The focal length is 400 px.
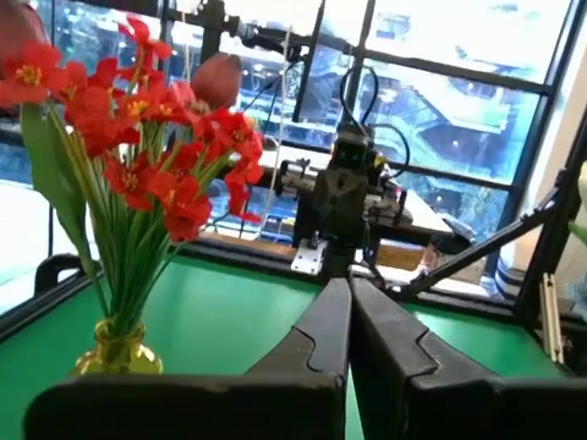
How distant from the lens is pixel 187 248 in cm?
77.4

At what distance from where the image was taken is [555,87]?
3.22m

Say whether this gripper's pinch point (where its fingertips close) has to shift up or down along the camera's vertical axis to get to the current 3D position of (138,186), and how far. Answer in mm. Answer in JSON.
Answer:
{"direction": "up", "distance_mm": 39}

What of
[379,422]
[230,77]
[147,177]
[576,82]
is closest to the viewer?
[379,422]

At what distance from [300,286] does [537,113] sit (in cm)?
348.5

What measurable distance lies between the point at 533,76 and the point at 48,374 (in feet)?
12.83

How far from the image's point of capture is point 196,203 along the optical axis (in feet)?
0.73

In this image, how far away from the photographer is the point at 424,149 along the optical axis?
3.43 meters

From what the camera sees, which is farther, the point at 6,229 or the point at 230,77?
the point at 6,229

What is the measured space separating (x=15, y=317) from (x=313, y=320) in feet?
1.75

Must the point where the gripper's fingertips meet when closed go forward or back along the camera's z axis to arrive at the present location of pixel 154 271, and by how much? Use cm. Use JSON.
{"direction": "forward", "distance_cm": 15.4}

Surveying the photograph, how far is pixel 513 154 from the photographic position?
133.56 inches

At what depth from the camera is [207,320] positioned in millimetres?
570

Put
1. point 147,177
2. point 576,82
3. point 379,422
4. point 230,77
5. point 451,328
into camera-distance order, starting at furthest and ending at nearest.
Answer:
1. point 576,82
2. point 451,328
3. point 230,77
4. point 147,177
5. point 379,422

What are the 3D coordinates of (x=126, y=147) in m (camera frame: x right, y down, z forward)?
(-0.094, -0.041, 0.228)

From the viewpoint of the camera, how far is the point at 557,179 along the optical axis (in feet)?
2.24

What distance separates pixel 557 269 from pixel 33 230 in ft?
11.14

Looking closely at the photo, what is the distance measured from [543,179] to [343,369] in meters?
3.77

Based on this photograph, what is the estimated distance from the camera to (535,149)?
3.37 m

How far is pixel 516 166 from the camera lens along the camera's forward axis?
342.2 cm

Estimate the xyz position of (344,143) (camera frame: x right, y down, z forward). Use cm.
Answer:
(7.5, -11.2, 57.9)

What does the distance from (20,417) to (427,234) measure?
0.97 metres

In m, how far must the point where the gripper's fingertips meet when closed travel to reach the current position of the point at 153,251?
0.18

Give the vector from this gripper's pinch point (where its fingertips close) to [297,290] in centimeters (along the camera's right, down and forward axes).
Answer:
(-0.7, 10.8, 61.1)

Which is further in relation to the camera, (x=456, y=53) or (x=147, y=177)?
(x=456, y=53)

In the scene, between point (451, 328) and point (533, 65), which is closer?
point (451, 328)

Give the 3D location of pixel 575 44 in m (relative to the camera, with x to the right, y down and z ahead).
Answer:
(2.262, -1.409, 3.043)
